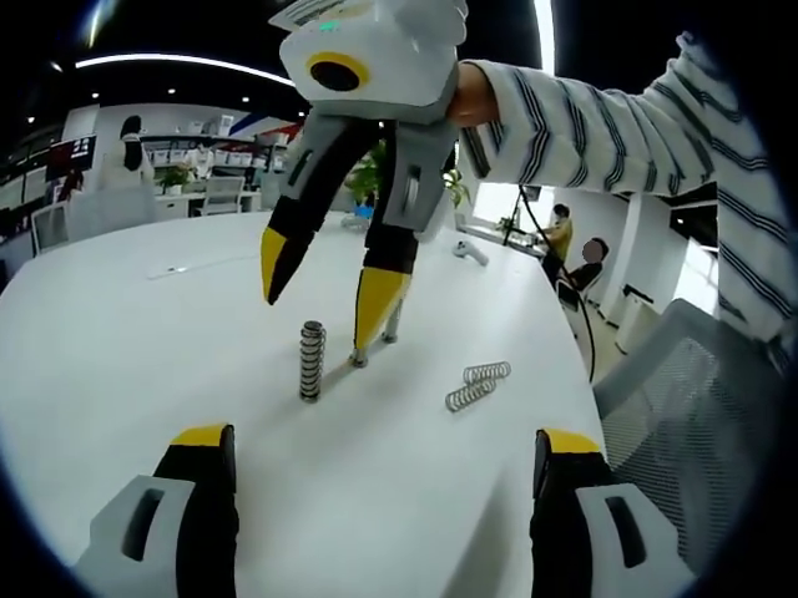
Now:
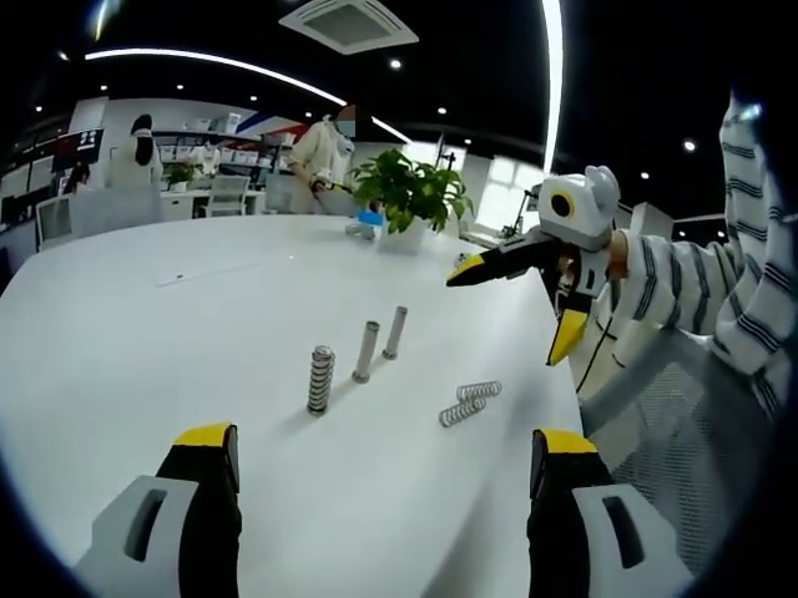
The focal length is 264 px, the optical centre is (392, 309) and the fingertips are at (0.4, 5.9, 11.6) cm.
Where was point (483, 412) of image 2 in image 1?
[493, 394]
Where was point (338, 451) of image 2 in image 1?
[333, 440]
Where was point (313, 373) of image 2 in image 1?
[303, 352]
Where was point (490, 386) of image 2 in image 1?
[499, 367]
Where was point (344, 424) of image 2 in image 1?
[340, 410]
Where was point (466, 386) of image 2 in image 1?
[474, 368]
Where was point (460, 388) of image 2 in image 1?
[467, 369]
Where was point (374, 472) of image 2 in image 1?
[374, 463]
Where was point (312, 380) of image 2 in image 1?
[302, 362]
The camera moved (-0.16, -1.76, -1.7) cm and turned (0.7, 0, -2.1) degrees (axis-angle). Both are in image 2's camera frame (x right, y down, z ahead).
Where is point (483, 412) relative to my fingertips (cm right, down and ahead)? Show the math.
Same point in image 1: (493, 394)
Lens distortion: too large to triangulate
Depth by eye ≈ 23.2 cm
Right of the camera ≈ 8.8 cm
Down from the camera ≈ 10.0 cm
Offset = (right, down, depth) − fingertips = (8.8, 10.0, 23.2) − (0.4, 5.9, 11.6) = (8.4, 4.1, 11.6) cm
Between the fingers? no
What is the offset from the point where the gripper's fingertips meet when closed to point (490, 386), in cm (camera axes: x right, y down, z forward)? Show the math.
Same point in image 1: (499, 367)
Lens distortion: too large to triangulate
Depth by eye ≈ 25.9 cm
Right of the camera ≈ 10.4 cm
Down from the camera ≈ 8.2 cm
Offset = (right, down, depth) − fingertips = (10.4, 8.2, 25.9) − (0.4, 5.9, 11.6) = (10.0, 2.3, 14.3) cm
Between the fingers? no
